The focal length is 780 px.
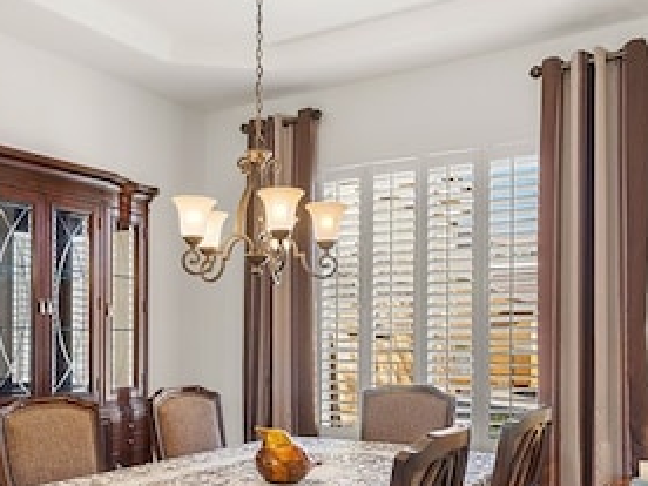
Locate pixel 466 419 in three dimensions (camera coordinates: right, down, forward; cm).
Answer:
(76, 97, 425)

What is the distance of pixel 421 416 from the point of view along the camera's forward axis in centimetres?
356

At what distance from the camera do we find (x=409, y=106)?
15.4ft

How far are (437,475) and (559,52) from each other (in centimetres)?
293

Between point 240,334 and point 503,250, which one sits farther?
point 240,334

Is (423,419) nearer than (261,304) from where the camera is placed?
Yes

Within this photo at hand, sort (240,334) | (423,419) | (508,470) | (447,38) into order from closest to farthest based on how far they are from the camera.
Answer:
1. (508,470)
2. (423,419)
3. (447,38)
4. (240,334)

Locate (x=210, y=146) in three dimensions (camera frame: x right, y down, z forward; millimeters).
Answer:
(-795, -644, 5415)

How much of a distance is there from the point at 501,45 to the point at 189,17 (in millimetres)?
1648

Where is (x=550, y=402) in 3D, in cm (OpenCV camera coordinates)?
(110, 80, 390)

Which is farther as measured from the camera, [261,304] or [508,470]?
[261,304]

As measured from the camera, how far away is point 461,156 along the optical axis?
448 cm

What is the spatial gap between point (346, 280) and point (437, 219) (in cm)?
65

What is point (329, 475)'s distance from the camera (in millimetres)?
2666

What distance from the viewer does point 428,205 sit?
178 inches

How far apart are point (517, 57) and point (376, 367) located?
1.83 metres

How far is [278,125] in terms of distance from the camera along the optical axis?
4.91m

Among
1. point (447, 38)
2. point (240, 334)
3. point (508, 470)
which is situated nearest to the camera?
point (508, 470)

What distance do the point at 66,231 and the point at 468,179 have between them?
2.17 m

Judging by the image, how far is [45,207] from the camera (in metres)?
3.65

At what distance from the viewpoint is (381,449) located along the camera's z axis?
325 cm

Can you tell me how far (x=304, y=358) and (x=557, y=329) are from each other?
4.80ft

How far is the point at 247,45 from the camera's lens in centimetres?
463
